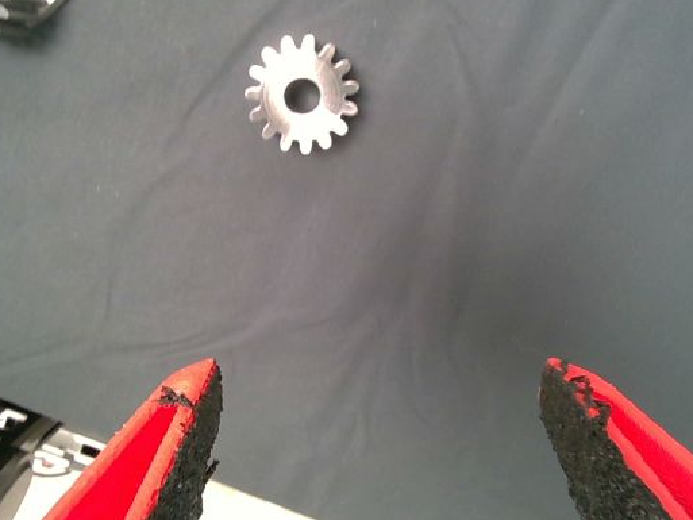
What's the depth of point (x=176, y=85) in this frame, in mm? Somewhere near 247 millimeters.
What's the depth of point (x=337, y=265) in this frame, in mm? Somewhere near 280 millimeters.
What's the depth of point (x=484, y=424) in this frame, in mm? Somewhere near 313 millimeters.
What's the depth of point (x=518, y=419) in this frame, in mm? Somewhere near 311 millimeters.
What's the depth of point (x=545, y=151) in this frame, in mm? Somewhere near 255 millimeters.
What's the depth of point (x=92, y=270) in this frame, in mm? Somewhere near 284 millimeters.
